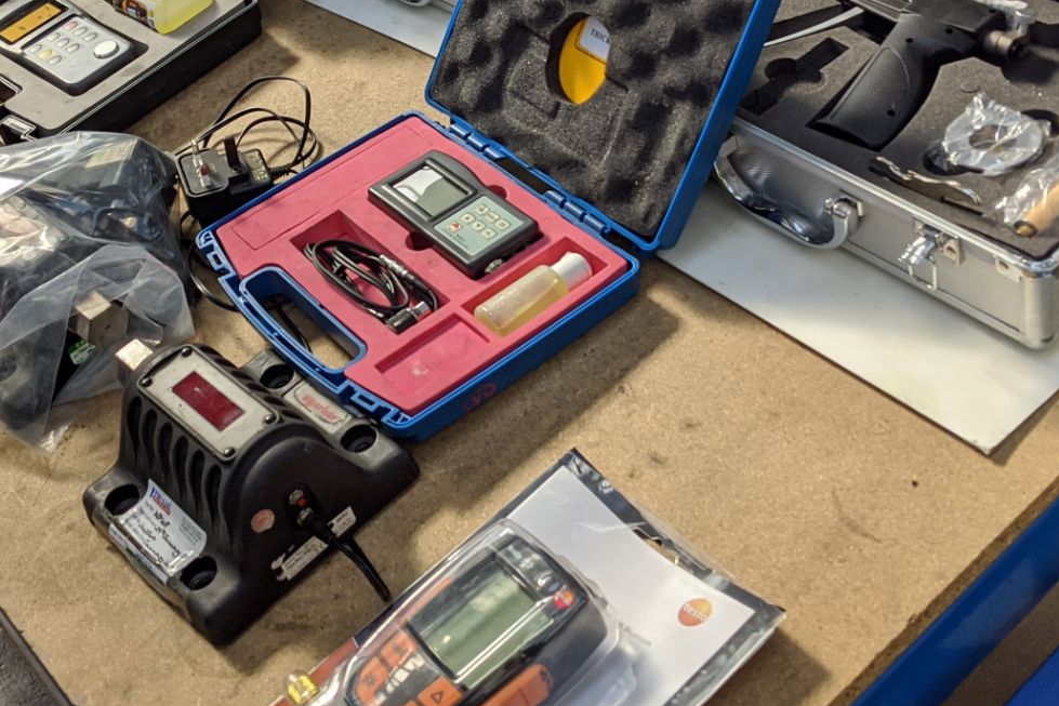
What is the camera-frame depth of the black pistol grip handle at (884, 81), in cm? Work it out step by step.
Edges: (946, 24), (846, 140)
Actual span across the view ≈ 13.2 cm
Apparent span = √((946 - 846)² + (140 - 24)²) = 153 px
Focal length ≈ 1520 px
Depth = focal length × actual span / apparent span = 1520 × 13.2 / 153 = 131.1 cm
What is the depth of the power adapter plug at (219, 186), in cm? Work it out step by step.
Edges: (182, 195), (262, 155)
Actual span across the view ≈ 8.5 cm
Apparent span = √((262 - 182)² + (195 - 155)²) = 89 px
Depth = focal length × actual span / apparent span = 1520 × 8.5 / 89 = 145.2 cm
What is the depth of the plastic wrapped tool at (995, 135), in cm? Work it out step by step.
Edges: (951, 121), (1036, 158)
Actual span across the view ≈ 7.7 cm
Apparent span = √((1036 - 951)² + (158 - 121)²) = 93 px
Depth = focal length × actual span / apparent span = 1520 × 7.7 / 93 = 125.8 cm
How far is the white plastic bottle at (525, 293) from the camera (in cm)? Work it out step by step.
Edges: (485, 327), (587, 259)
Actual span across the view ≈ 10.1 cm
Apparent span = √((587 - 485)² + (327 - 259)²) = 123 px
Depth = focal length × actual span / apparent span = 1520 × 10.1 / 123 = 124.8 cm
